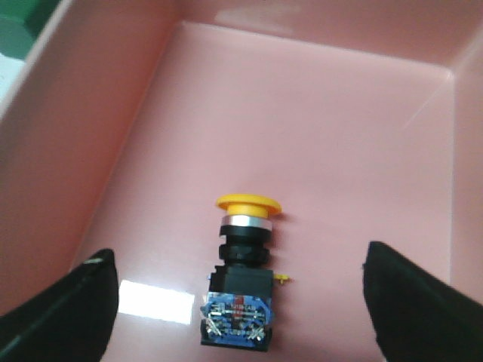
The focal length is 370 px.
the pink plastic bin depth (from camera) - 24.8 cm.
